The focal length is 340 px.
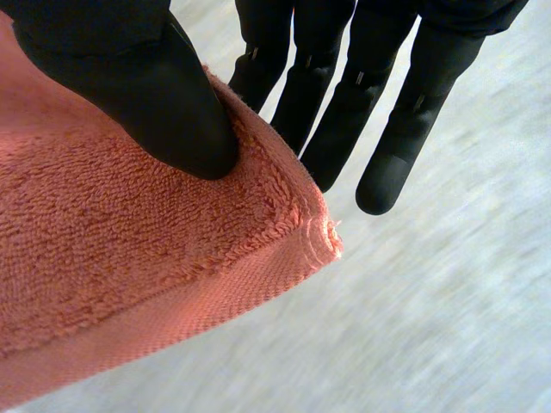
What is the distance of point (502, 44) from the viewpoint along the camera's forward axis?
66.1 cm

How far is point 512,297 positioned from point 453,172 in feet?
0.83

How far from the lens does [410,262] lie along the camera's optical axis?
58.8 centimetres

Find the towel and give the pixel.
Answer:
[129, 259]

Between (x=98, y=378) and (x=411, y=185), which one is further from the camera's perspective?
(x=411, y=185)

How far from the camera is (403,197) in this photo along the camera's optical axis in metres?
0.60

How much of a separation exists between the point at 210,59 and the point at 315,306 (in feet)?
1.45

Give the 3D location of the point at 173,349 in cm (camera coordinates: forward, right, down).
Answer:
(51.1, -15.0, 22.1)

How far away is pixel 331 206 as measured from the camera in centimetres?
57.3

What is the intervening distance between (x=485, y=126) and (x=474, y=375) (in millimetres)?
454

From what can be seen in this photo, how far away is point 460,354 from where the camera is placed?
1.931 feet

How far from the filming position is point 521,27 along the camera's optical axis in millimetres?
672

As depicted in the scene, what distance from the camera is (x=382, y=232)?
585 millimetres

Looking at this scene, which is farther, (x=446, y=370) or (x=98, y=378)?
(x=446, y=370)

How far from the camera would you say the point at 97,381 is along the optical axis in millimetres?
488

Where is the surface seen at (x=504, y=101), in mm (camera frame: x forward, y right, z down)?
(651, 450, -197)

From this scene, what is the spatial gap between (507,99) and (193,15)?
0.61 meters
